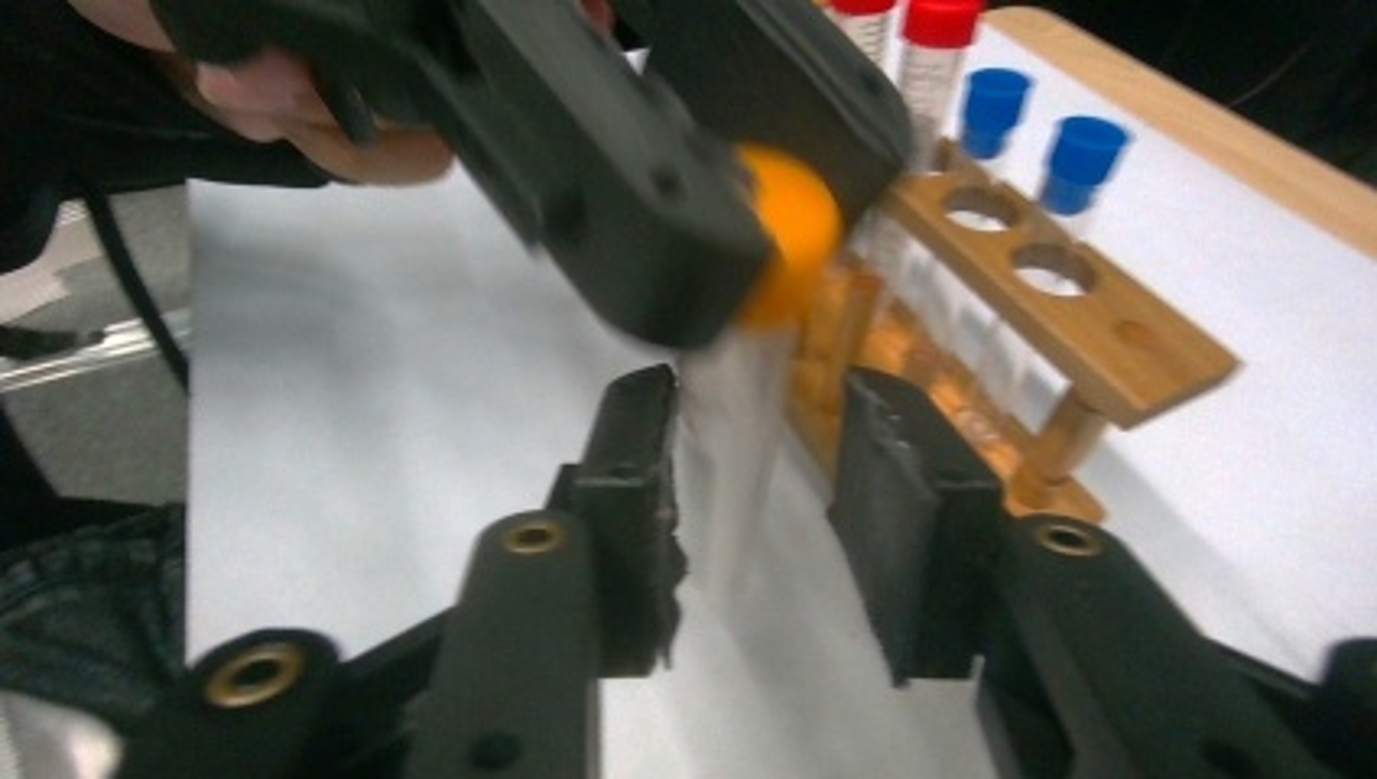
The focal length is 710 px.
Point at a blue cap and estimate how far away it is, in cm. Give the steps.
Pixel: (995, 89)
Endpoints: (966, 109), (1021, 119)
Size in the image = √((1021 - 966)² + (119 - 109)²) = 56 px
True size ≈ 1.4 cm
Distance = focal length × true size / size in the image = 710 × 1.4 / 56 = 17.7 cm
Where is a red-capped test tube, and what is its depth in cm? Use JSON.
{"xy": [940, 43], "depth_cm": 19.3}
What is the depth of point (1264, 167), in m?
0.412
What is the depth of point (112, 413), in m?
1.126
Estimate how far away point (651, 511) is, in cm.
7.3
